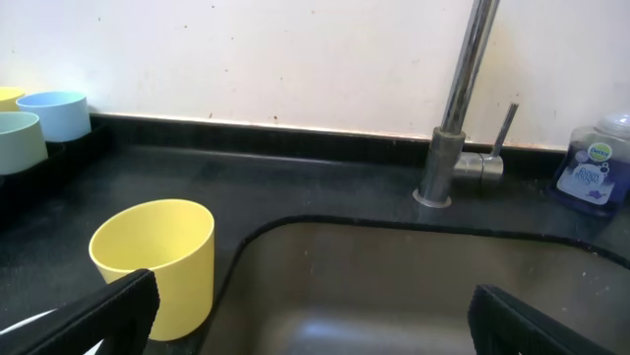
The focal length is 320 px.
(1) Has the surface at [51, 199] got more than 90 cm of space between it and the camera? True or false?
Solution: false
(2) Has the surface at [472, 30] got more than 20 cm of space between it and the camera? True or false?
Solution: true
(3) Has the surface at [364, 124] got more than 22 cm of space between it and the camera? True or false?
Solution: true
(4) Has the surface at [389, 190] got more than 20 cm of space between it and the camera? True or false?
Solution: true
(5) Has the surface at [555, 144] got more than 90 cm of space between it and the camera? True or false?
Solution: false
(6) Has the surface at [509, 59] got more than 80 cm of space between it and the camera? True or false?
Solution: false
